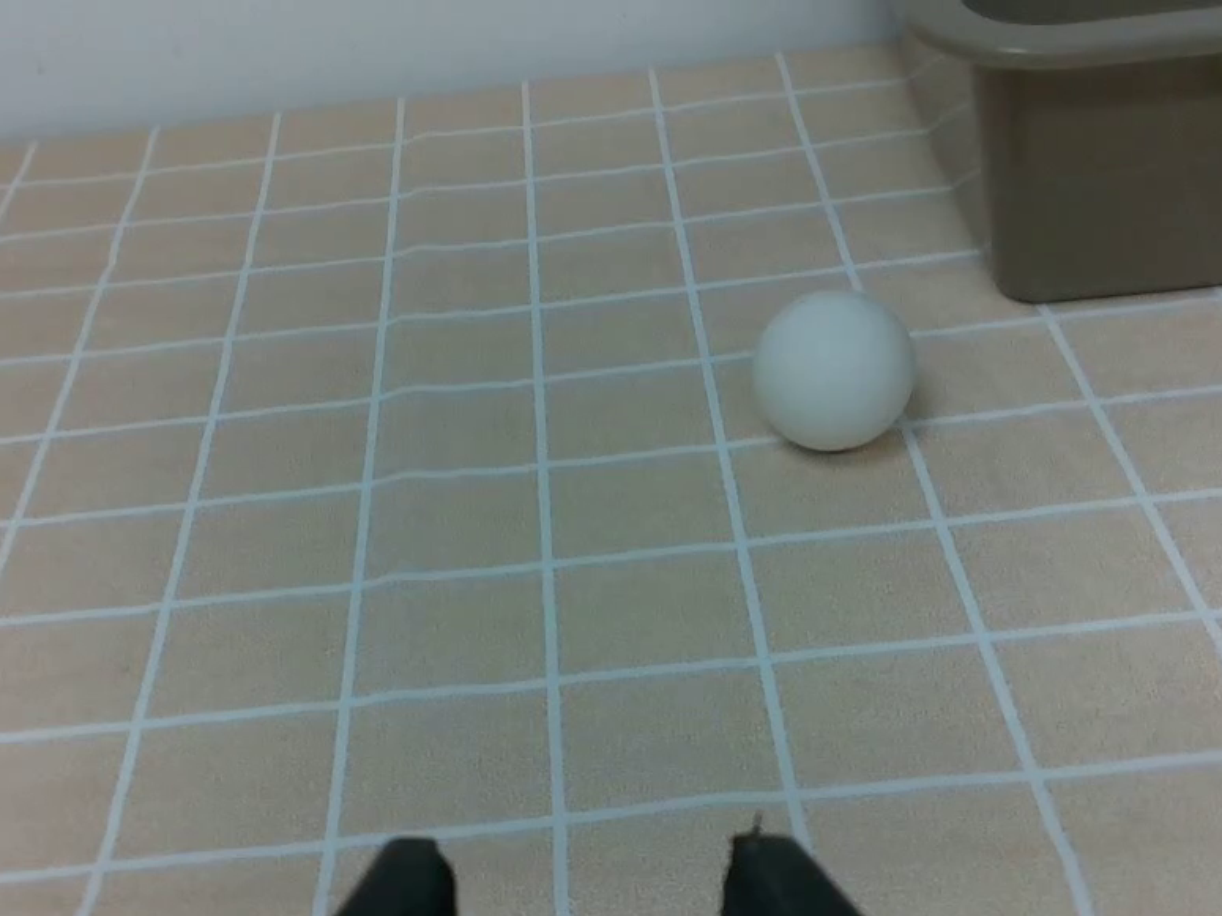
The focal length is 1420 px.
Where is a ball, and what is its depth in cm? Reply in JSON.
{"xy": [836, 357], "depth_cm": 34.9}
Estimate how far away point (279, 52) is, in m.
0.541
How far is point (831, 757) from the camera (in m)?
0.300
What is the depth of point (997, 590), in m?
0.330
